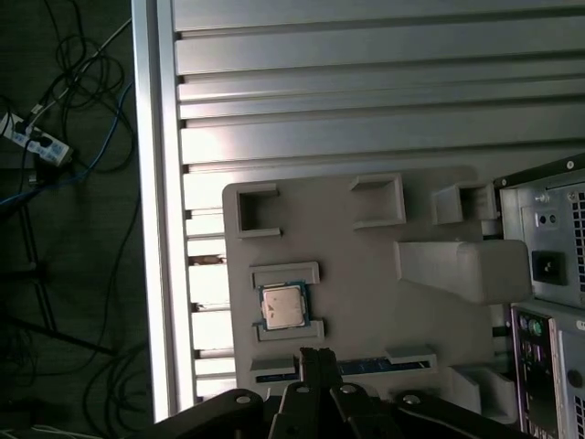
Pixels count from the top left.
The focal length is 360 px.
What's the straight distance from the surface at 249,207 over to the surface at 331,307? 0.109m
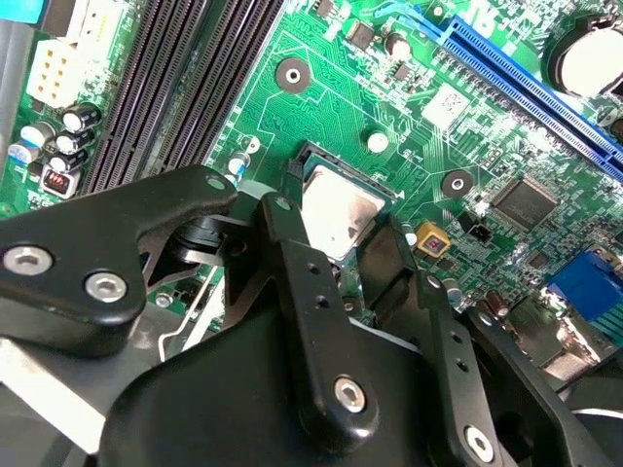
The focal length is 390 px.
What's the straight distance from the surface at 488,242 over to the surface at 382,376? 0.108m
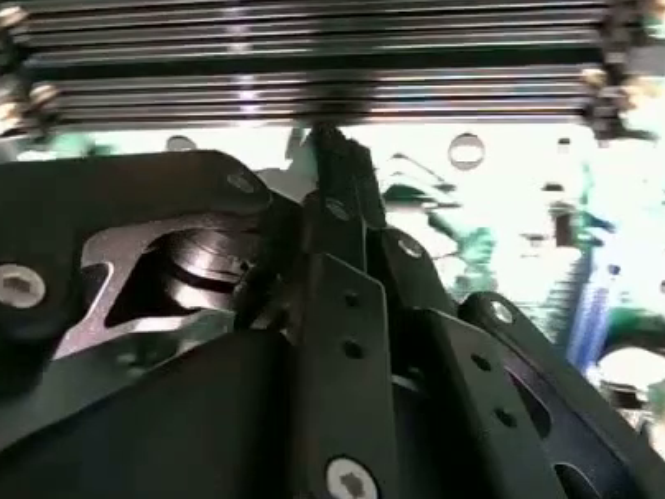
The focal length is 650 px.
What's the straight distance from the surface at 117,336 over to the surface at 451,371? 0.051m
